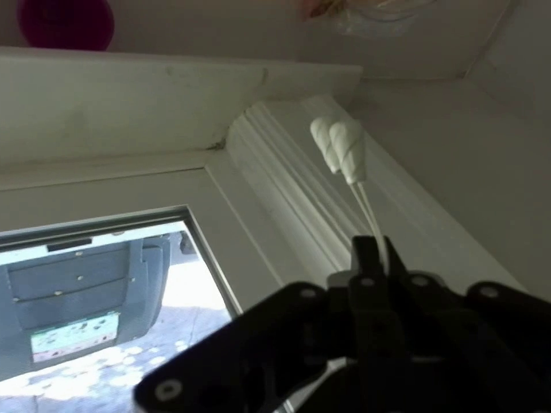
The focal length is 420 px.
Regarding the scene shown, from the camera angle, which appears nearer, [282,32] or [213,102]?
[213,102]

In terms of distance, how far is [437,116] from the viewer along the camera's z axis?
1.679ft

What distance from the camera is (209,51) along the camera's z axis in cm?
41.3

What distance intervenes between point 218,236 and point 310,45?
26.0 centimetres

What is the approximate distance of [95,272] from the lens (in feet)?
4.438

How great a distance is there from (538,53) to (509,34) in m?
0.053

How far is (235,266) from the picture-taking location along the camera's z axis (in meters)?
0.301

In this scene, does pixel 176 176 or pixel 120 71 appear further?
pixel 176 176

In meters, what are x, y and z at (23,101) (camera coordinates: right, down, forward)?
(-0.163, -0.068, 0.283)

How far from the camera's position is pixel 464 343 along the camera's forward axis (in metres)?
0.090

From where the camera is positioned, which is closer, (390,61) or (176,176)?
(176,176)

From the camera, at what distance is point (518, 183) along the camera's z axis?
0.441 metres

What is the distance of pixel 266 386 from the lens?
103mm

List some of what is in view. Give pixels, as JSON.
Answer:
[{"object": "thin cords", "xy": [367, 207]}]

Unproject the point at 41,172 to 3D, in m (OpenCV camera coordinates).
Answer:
(-0.169, -0.024, 0.315)

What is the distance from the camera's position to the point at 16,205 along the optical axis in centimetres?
29.4

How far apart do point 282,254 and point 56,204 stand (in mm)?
163

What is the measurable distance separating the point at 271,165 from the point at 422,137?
21.2 centimetres
